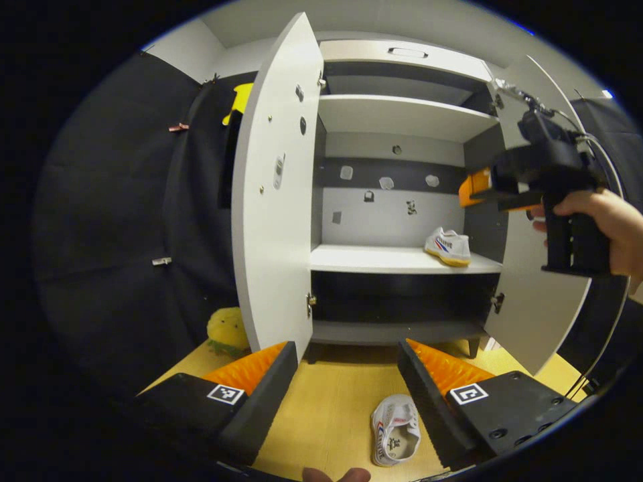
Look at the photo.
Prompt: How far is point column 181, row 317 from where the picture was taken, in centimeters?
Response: 85.2

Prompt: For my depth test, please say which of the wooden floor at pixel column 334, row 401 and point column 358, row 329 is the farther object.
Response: point column 358, row 329

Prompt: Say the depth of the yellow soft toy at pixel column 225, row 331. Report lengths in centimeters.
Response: 57.4

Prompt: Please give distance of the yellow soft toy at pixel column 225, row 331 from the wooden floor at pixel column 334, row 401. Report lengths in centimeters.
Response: 40.3

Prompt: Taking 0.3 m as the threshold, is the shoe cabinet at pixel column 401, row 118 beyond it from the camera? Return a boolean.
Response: True

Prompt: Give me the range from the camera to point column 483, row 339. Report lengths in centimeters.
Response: 45.3

